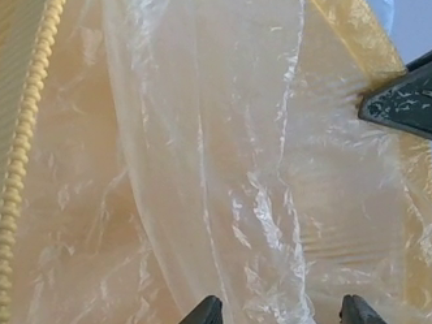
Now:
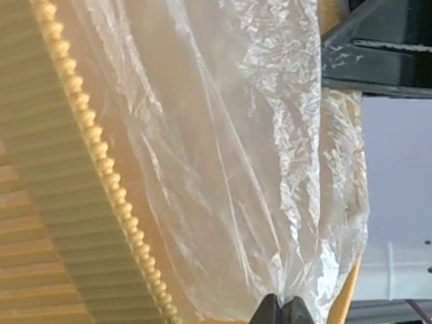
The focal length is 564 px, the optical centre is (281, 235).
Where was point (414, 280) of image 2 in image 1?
out of view
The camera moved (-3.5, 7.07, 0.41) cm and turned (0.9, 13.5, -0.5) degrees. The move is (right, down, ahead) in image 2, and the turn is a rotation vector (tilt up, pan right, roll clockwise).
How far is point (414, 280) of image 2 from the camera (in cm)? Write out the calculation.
Match in image 1: out of view, so can't triangulate
Depth by eye ≈ 59.2 cm
